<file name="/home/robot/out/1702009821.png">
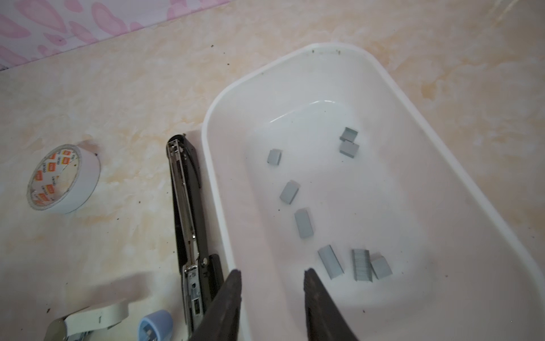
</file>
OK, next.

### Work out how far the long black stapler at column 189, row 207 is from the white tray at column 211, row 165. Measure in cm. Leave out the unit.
6.4

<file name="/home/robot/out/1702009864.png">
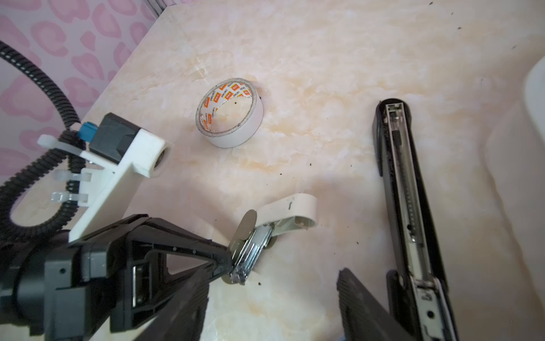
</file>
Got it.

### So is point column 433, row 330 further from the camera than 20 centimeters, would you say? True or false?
false

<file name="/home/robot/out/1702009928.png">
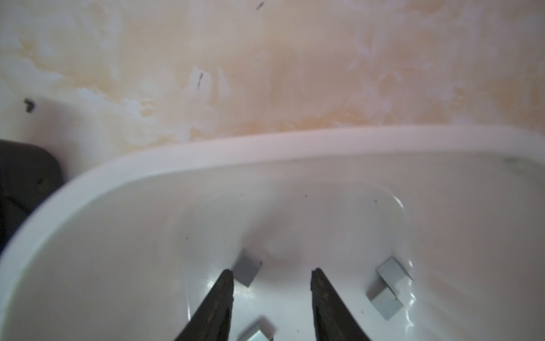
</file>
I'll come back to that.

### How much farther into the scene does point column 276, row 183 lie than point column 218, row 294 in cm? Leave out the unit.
2.8

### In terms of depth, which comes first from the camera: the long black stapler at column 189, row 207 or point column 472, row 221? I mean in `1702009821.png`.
point column 472, row 221

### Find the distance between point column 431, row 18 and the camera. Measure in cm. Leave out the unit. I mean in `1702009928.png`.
10.6

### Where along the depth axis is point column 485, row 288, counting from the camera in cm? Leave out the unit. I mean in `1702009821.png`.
11.9

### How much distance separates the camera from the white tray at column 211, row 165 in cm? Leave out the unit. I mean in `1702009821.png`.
16.1

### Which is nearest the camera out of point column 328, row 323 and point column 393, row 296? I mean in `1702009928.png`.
point column 328, row 323

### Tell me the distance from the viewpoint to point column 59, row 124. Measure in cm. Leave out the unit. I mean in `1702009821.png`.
33.6

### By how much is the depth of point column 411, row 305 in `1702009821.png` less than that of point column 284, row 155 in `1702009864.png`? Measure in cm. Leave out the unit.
6.8

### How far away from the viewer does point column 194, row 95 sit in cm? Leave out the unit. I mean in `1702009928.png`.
10.3

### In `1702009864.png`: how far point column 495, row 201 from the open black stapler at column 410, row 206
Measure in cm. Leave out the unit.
7.0

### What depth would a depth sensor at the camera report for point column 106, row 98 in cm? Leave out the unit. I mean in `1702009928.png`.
10.1

